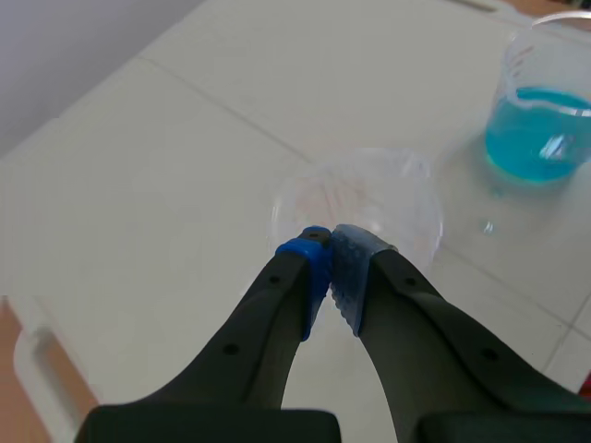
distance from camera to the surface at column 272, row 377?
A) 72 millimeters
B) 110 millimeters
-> A
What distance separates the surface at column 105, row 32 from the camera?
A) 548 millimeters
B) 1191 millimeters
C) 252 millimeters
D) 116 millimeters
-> A
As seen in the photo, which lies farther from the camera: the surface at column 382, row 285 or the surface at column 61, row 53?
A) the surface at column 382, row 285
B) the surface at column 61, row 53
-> B
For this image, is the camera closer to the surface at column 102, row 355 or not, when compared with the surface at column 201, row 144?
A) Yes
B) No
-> A
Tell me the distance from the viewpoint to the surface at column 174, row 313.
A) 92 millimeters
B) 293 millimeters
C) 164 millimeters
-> B
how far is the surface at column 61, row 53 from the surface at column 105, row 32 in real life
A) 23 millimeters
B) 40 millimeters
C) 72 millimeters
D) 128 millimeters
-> C
